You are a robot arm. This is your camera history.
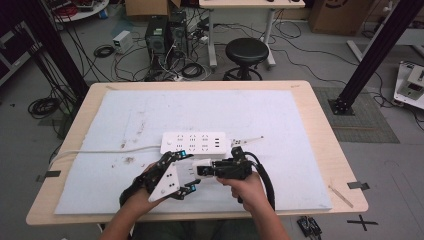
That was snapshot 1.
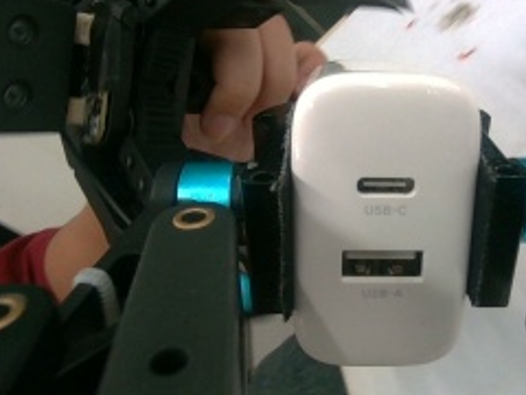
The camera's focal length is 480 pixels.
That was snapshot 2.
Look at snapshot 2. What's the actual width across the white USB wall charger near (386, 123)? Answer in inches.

roughly 1.3 inches

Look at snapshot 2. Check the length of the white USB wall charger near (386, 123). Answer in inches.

roughly 2.3 inches

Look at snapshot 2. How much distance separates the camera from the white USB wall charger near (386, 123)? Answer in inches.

roughly 3.5 inches

